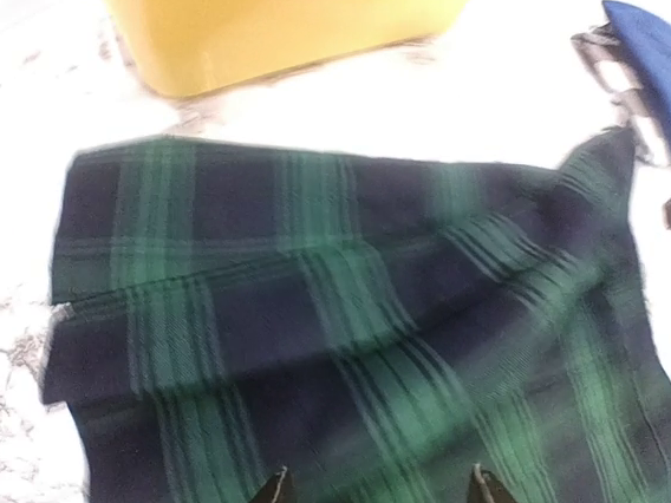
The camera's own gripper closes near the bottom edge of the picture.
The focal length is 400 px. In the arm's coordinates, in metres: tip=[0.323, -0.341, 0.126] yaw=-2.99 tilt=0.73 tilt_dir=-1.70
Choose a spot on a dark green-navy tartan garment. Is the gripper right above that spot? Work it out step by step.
Dark green-navy tartan garment: at (347, 348)
Spot straight below the gripper: (351, 461)
Gap right in the picture ≈ 0.002 m
Gap up in the picture ≈ 0.044 m
Picture right, in the arm's axes = (cos(yaw), sin(yaw)) = (cos(-2.99), sin(-2.99)) = (-0.989, -0.151)
Picture up, in the arm's axes = (-sin(yaw), cos(yaw)) = (0.151, -0.989)
Move = gap right × picture right + gap up × picture up = 0.002 × (-0.989, -0.151) + 0.044 × (0.151, -0.989) = (0.005, -0.044) m
New position = tip + move = (0.323, -0.341) + (0.005, -0.044) = (0.328, -0.385) m
Length of the move = √(0.005² + (-0.044)²) = 0.044 m
Lined up (within 0.02 m)? 0.044 ≥ 0.02, so no
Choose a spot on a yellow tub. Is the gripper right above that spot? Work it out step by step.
Yellow tub: at (277, 34)
Spot straight below the gripper: (351, 461)
Gap right in the picture ≈ -0.045 m
Gap up in the picture ≈ 0.229 m
Picture right, in the arm's axes = (cos(yaw), sin(yaw)) = (cos(-2.99), sin(-2.99)) = (-0.989, -0.151)
Picture up, in the arm's axes = (-sin(yaw), cos(yaw)) = (0.151, -0.989)
Move = gap right × picture right + gap up × picture up = -0.045 × (-0.989, -0.151) + 0.229 × (0.151, -0.989) = (0.079, -0.220) m
New position = tip + move = (0.323, -0.341) + (0.079, -0.220) = (0.402, -0.561) m
Length of the move = √(0.079² + (-0.220)²) = 0.234 m
Lined up (within 0.02 m)? 0.234 ≥ 0.02, so no
